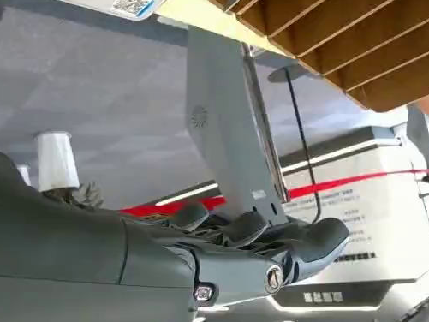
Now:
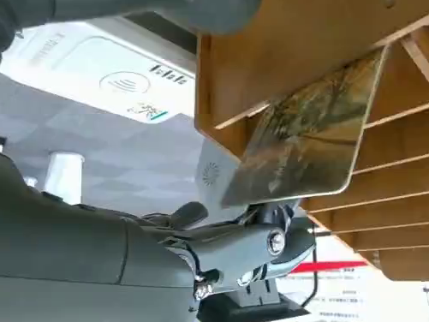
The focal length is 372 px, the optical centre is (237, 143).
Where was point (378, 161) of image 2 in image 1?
out of view
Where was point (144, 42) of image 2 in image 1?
out of view
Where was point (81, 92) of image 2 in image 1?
out of view
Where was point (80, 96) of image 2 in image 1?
out of view
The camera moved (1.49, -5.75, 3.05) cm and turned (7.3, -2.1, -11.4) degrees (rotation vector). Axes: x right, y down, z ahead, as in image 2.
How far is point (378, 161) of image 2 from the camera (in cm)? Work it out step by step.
Match in image 1: out of view, so can't triangulate
Depth ≈ 16.8 cm
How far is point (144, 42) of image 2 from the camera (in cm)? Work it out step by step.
Match in image 1: out of view, so can't triangulate
Depth ≈ 19.1 cm
